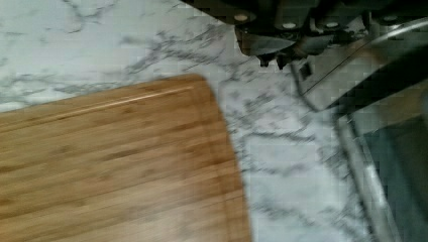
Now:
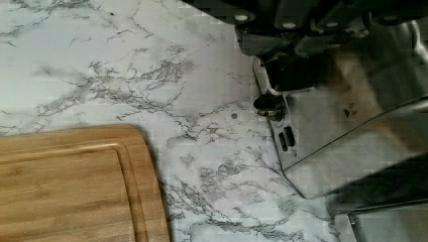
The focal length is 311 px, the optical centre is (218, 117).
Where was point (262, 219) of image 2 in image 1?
[289, 129]
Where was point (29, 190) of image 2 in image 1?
[139, 120]
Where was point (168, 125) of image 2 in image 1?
[218, 72]
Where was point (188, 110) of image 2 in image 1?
[230, 60]
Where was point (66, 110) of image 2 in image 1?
[147, 68]
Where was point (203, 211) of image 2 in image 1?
[250, 127]
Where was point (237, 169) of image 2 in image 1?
[269, 98]
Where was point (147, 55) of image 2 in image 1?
[196, 22]
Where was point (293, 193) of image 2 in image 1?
[308, 110]
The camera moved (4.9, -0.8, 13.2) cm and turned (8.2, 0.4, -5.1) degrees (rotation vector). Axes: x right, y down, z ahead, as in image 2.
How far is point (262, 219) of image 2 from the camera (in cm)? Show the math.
In image 1: (289, 129)
Lens distortion: small
Without the rotation = (289, 129) rotated by (-8.2, -0.4, 5.1) degrees = (285, 180)
Parallax in y = 180 - 219 = -39 px
Pixels from centre = 180 - 117 = 63 px
Depth = (focal length × move down - pixels from centre × move ahead) / parallax = (311 × (-0.8) - 63 × 13.2) / (-39) = (-248.8 - 831.6) / (-39) = -1080.4 / (-39) = 27.7 cm
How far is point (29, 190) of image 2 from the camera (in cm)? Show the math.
In image 1: (139, 120)
Lens distortion: small
Without the rotation = (139, 120) rotated by (-8.2, -0.4, 5.1) degrees = (134, 158)
Parallax in x = 134 - 29 = 105 px
Pixels from centre = 134 - 218 = -84 px
Depth = (focal length × move right - pixels from centre × move ahead) / parallax = (311 × 4.9 - (-84) × 13.2) / 105 = (1523.9 - (-1108.8)) / 105 = 2632.7 / 105 = 25.1 cm
